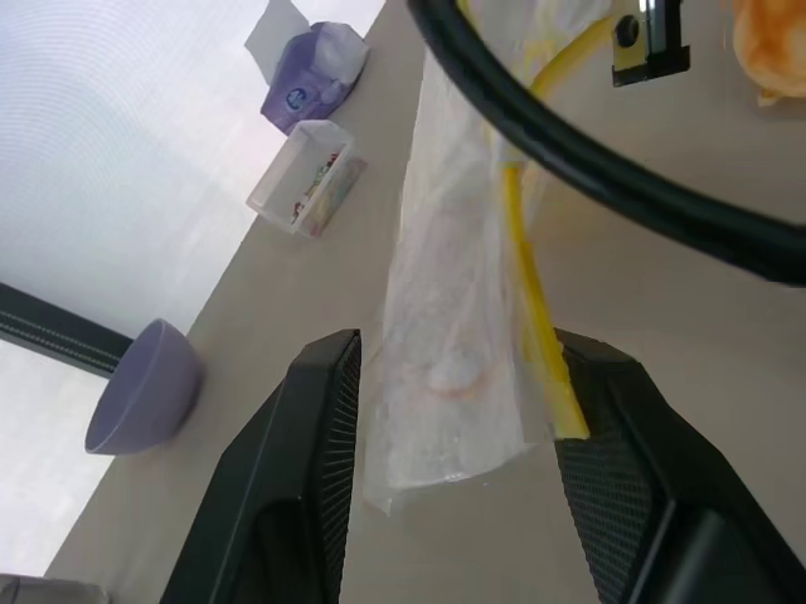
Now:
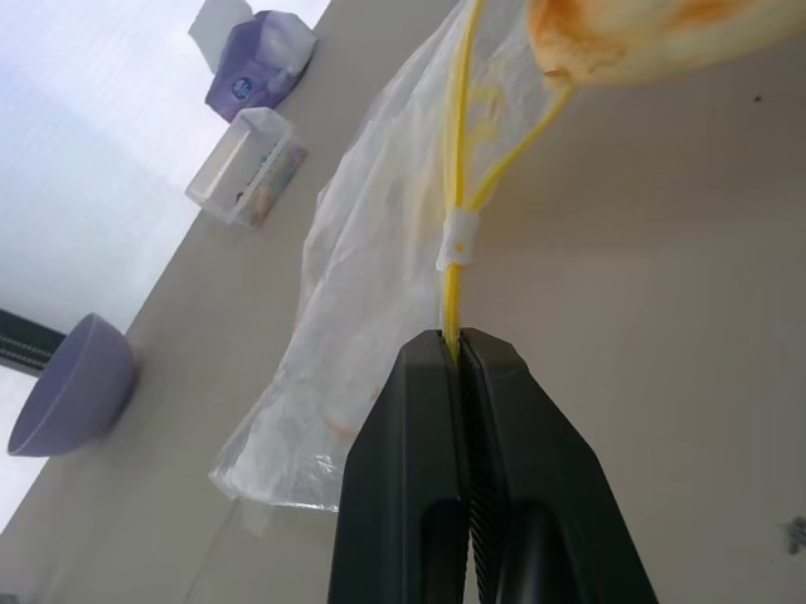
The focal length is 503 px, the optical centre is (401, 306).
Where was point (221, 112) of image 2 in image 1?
[275, 123]
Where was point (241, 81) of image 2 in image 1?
[295, 91]
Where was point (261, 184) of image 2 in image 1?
[321, 195]
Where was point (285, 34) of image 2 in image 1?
[339, 45]
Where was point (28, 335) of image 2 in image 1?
[95, 337]
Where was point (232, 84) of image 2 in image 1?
[287, 95]
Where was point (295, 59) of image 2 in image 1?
[348, 69]
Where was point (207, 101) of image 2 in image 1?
[262, 111]
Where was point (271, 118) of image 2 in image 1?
[331, 130]
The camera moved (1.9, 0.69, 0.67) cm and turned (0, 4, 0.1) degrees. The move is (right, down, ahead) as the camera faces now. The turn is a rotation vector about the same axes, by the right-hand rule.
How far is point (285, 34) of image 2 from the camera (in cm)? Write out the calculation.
In image 1: (339, 45)
Lens distortion: small
Without the rotation = (339, 45) rotated by (0, -4, -0.1) degrees = (303, 42)
Parallax in x = 303 - 285 = 18 px
Pixels from centre = 303 - 401 = -98 px
Depth = (focal length · move right - pixels from centre · move ahead) / parallax = (503 · 1.9 - (-98) · 0.67) / 18 = (955.7 - (-65.66)) / 18 = 1021.36 / 18 = 56.7 cm
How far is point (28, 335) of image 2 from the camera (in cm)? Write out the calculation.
In image 1: (95, 337)
Lens distortion: small
Without the rotation = (95, 337) rotated by (0, -4, -0.1) degrees = (45, 339)
Parallax in x = 45 - 28 = 17 px
Pixels from centre = 45 - 401 = -356 px
Depth = (focal length · move right - pixels from centre · move ahead) / parallax = (503 · 1.9 - (-356) · 0.67) / 17 = (955.7 - (-238.52)) / 17 = 1194.22 / 17 = 70.2 cm
